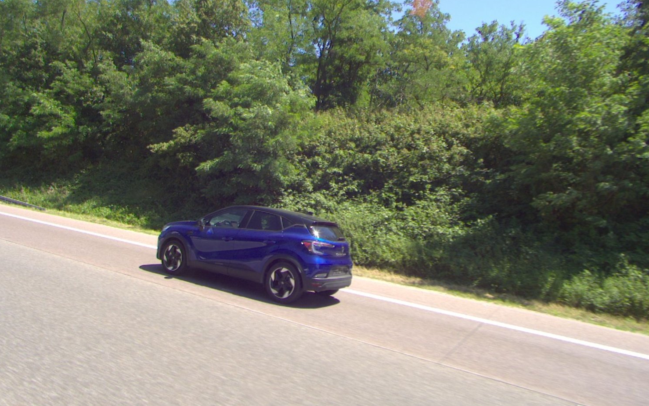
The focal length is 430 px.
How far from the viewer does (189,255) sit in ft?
27.2

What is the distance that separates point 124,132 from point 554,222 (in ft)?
87.0

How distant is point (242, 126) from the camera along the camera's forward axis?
19.8 metres

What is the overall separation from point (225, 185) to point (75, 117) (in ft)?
51.0

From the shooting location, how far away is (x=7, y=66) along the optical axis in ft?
128

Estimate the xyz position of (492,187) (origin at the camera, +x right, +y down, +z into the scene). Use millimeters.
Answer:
(6599, -565, 17705)

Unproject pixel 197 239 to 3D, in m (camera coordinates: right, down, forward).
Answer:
(-2.46, 0.68, 8.24)

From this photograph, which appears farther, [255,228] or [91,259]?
[91,259]

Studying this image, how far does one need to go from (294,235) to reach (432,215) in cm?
958

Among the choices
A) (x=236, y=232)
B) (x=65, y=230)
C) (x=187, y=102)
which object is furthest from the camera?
(x=187, y=102)

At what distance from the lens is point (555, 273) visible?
13610 millimetres

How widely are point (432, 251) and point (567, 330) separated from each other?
20.6 ft

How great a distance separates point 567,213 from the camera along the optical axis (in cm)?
1592

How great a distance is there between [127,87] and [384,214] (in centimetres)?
1831

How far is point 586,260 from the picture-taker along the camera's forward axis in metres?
13.6

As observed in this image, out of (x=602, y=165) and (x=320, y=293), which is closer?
(x=320, y=293)

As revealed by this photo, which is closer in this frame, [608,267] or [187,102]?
[608,267]

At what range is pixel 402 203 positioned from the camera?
678 inches

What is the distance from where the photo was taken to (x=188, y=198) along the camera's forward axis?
2295cm

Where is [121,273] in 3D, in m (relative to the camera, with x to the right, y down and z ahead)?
(-3.84, 1.28, 7.92)

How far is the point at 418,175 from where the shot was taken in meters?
18.7

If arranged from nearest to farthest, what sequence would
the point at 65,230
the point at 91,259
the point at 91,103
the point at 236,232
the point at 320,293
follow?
the point at 320,293 < the point at 236,232 < the point at 91,259 < the point at 65,230 < the point at 91,103

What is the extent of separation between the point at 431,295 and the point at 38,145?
3241 centimetres
